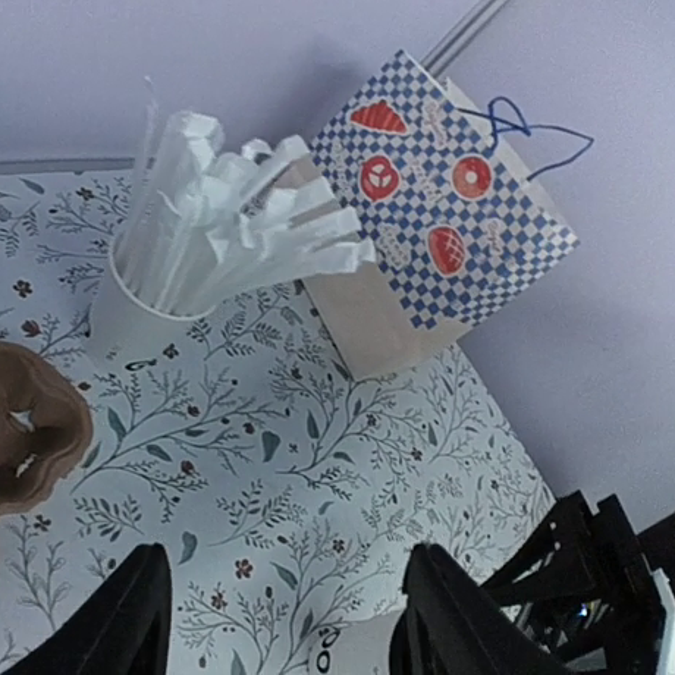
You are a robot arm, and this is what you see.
1. What's the range from the camera to the cup @ (131, 330)?
337 mm
2. For the cup @ (131, 330), what's the left/right correction for the gripper?
Left 110 mm
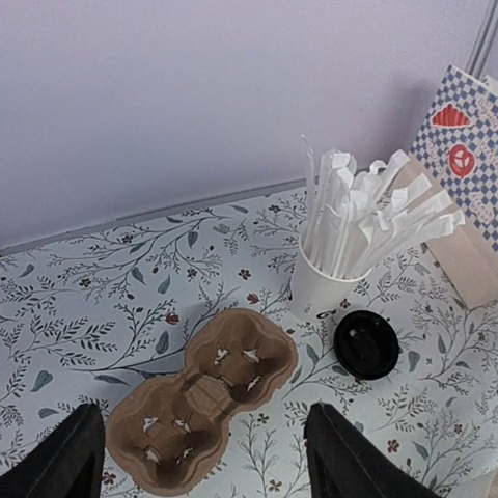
3. What's the range from the camera to the round black plastic lid?
406 mm
4. For the cup @ (316, 293), what's the left/right correction for the gripper?
Right 121 mm
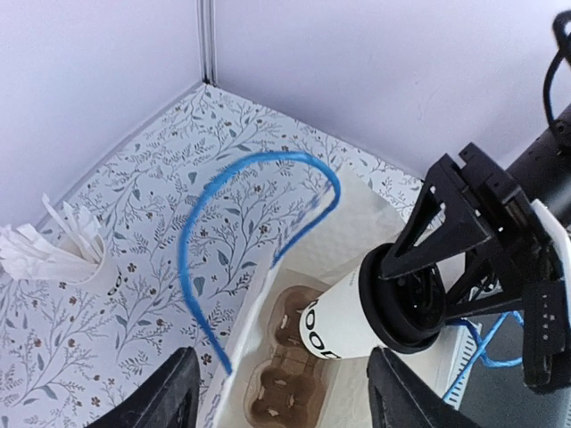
5. What's the range from the camera to the black lid?
184 mm
6. For the black lid, what's the left/right correction for the gripper?
Right 80 mm
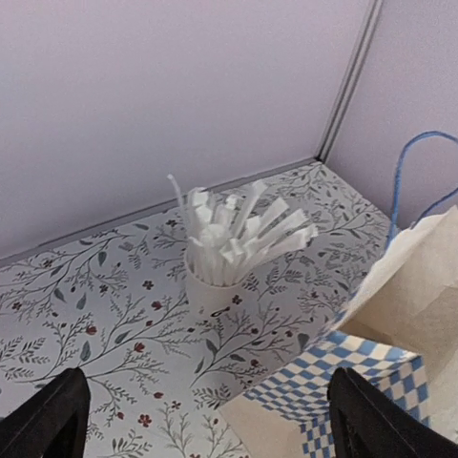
7. What's the range from the camera to the bag @ (408, 329)?
375 mm
8. For the bag @ (408, 329), what's the left/right correction for the gripper?
Right 276 mm
